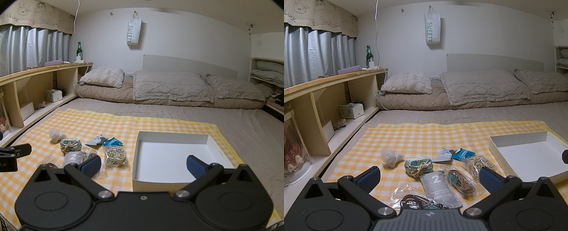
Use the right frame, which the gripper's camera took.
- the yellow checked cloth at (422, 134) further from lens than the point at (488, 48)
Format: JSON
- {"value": false}
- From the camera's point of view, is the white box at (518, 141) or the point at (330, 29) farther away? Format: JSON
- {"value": "point at (330, 29)"}
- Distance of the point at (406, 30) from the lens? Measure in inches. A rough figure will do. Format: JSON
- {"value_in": 50}
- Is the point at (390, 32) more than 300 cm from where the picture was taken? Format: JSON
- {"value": false}
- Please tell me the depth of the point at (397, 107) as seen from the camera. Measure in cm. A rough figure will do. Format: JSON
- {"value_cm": 110}
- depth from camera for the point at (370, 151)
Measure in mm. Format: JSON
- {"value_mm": 564}
